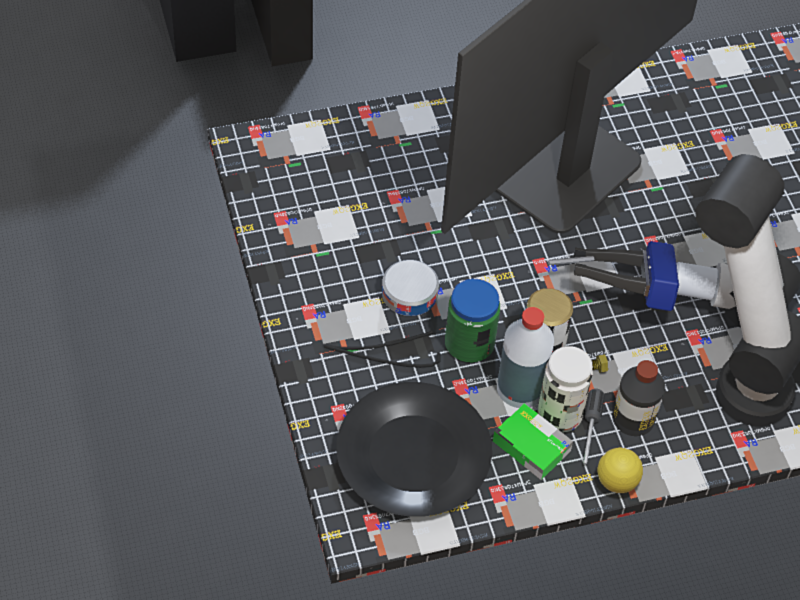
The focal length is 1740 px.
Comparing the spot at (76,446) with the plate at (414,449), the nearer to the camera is the plate at (414,449).
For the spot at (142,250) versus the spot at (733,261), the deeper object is the spot at (142,250).
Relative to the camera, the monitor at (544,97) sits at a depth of 2.5 meters.
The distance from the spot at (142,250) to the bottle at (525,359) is 1.4 meters.
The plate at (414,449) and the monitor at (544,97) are 0.5 meters apart.
